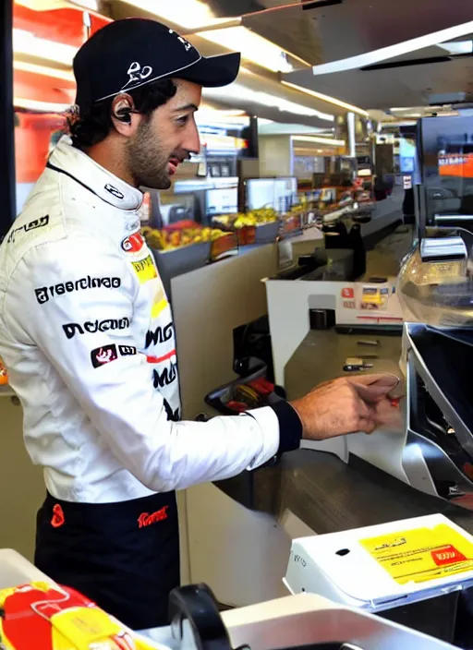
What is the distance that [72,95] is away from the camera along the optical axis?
9.10 feet

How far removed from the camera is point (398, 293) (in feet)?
6.14

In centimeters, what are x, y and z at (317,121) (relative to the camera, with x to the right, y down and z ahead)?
(52, -130, 444)

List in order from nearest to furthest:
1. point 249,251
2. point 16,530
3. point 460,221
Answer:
point 460,221 < point 16,530 < point 249,251

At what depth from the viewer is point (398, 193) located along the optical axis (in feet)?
13.2

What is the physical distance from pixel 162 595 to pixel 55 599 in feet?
2.43

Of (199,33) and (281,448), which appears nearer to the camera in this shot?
(281,448)

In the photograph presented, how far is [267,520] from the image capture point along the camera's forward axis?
165 centimetres

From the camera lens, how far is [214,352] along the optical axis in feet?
8.02

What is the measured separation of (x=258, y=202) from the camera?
3916mm

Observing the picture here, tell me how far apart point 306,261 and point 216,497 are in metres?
0.90

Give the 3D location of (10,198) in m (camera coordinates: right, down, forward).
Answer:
(-0.85, -0.48, 2.62)

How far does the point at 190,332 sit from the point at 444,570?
5.22 feet

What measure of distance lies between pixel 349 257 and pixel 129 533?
147 cm

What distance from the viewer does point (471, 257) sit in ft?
5.65

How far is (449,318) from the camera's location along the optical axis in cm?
130

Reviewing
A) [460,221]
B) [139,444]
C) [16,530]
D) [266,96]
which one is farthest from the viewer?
[266,96]

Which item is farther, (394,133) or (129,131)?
(394,133)

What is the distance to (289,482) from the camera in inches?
56.6

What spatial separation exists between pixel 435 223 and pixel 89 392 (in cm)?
117

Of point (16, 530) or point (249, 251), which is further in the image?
point (249, 251)

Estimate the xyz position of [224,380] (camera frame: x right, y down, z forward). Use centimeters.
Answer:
(-4, 20, 250)

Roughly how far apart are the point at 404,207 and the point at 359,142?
1.53 m
